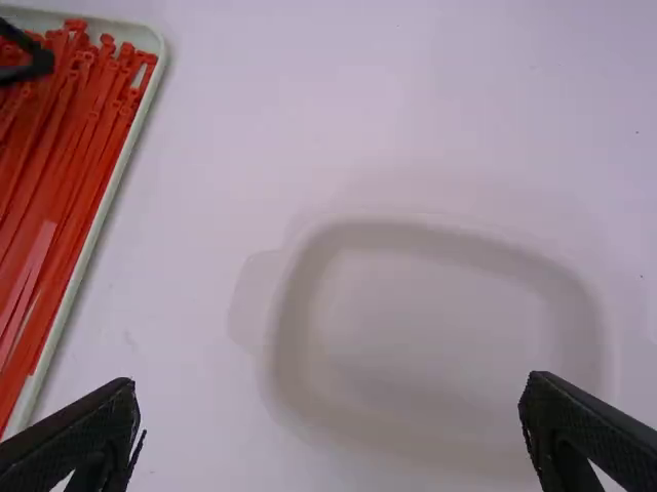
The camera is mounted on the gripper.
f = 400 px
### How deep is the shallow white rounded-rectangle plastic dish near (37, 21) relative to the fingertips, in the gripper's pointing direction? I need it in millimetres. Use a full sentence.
The along-axis distance from the fingertips to the shallow white rounded-rectangle plastic dish near (37, 21) works out to 345 mm.

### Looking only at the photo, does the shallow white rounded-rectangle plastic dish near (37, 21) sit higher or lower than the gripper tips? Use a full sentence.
In the photo, the shallow white rounded-rectangle plastic dish near (37, 21) appears higher than the gripper tips.

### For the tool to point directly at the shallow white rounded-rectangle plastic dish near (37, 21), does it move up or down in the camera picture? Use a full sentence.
In this camera frame, the fingers aim at the shallow white rounded-rectangle plastic dish near (37, 21) once they move up.

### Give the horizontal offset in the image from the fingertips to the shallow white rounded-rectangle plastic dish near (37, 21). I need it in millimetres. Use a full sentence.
The lateral shift required before the jaws line up with the shallow white rounded-rectangle plastic dish near (37, 21) is 267 mm to the left.

